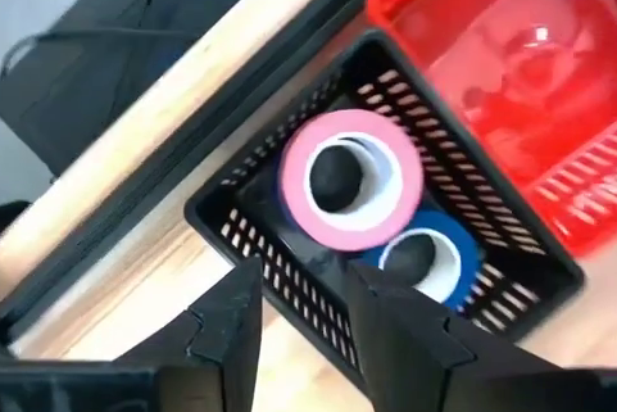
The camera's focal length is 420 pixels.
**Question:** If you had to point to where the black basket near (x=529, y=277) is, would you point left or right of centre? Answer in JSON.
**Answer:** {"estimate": "right"}

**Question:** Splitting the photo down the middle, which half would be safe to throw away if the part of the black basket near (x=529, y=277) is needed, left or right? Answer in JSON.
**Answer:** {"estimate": "left"}

